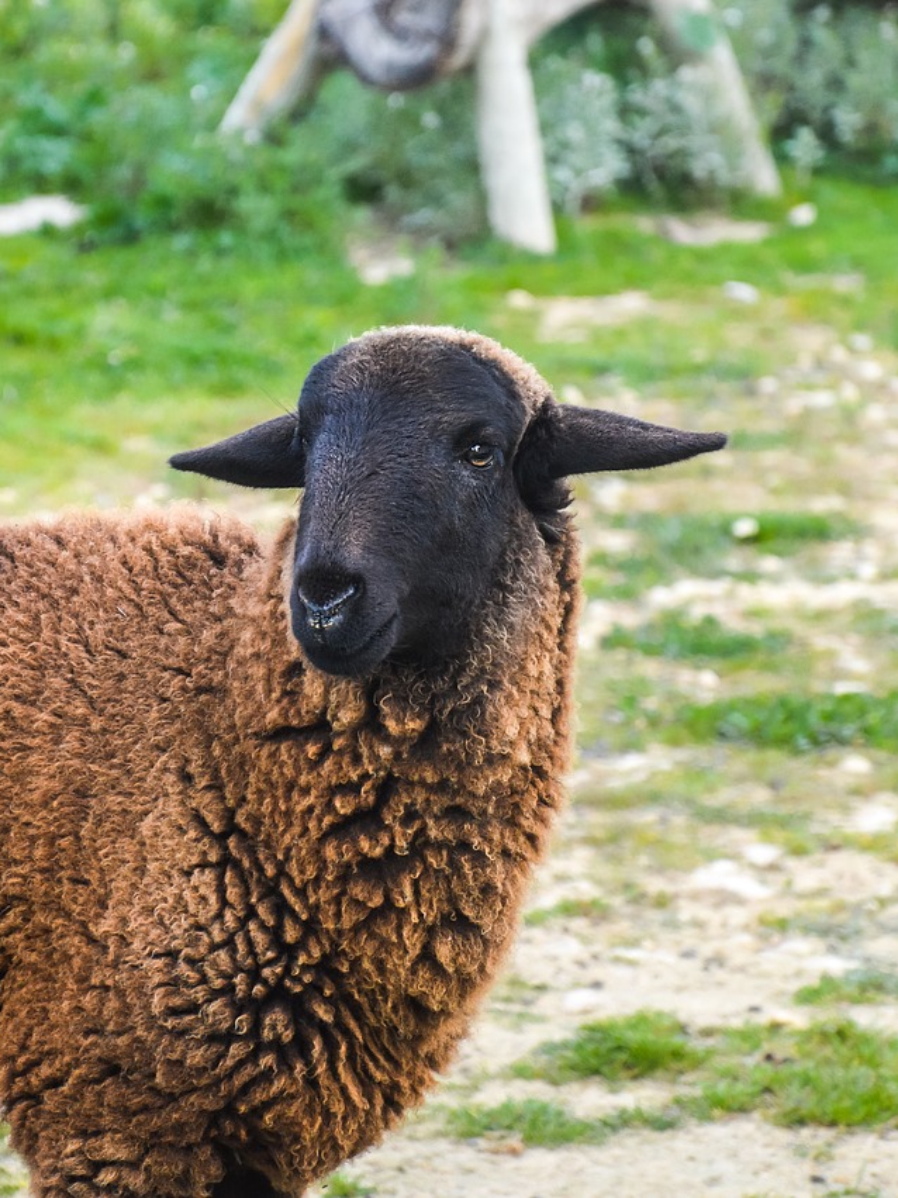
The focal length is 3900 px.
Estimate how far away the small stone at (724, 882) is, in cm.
1364.8
